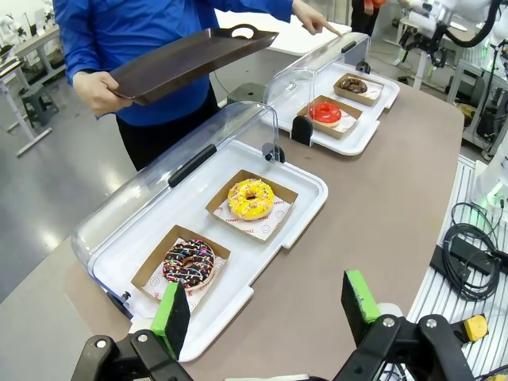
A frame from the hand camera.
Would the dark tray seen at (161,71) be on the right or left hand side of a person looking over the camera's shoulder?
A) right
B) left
B) left
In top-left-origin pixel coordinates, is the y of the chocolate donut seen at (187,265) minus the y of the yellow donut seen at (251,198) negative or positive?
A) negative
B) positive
B) positive
